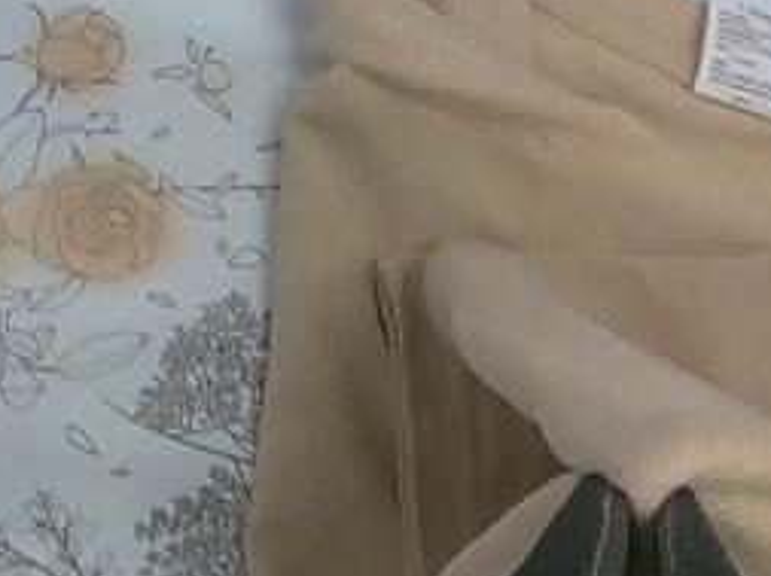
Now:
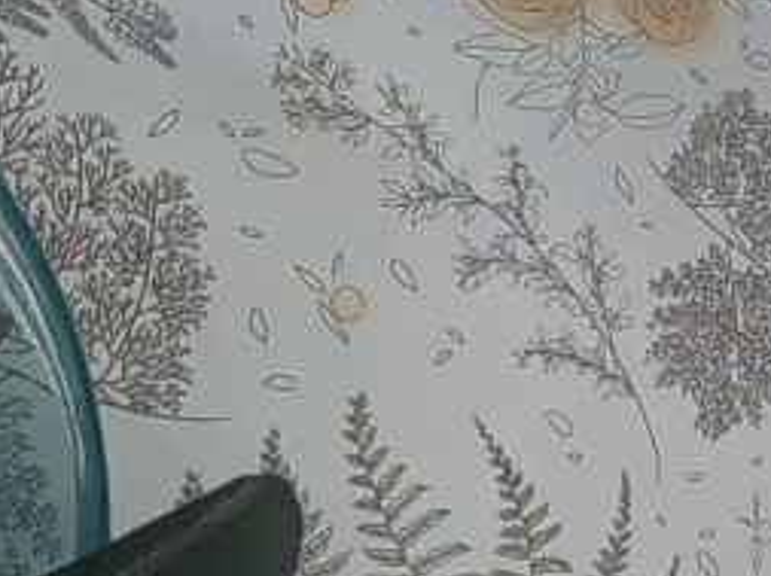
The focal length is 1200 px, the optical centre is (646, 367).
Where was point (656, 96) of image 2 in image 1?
[114, 334]
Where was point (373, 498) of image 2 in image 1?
out of view
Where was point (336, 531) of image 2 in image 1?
out of view
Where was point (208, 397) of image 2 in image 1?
out of view
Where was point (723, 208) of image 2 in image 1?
[224, 428]
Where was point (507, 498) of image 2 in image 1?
out of view
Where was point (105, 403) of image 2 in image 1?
out of view
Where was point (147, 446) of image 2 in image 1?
out of view
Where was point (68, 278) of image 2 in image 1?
out of view
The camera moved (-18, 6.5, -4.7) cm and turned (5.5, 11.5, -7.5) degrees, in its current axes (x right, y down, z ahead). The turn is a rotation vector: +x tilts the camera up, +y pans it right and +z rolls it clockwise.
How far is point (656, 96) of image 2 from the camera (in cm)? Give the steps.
Match in image 1: (114, 334)
Lens distortion: small
With the camera's turn undone = (114, 334) rotated by (-5.5, -11.5, 7.5) degrees = (-203, 358)
Disparity in x = -203 - 656 = -859 px
Pixels from centre = -203 - 646 = -849 px
Depth = (focal length × move right - pixels from centre × move ahead) / disparity = (1200 × (-18) - (-849) × (-4.7)) / (-859) = (-21600 - 3990.3) / (-859) = -25590.3 / (-859) = 29.8 cm
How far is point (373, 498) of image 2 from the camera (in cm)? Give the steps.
Match in image 1: out of view, so can't triangulate
Depth by eye ≈ 25.1 cm
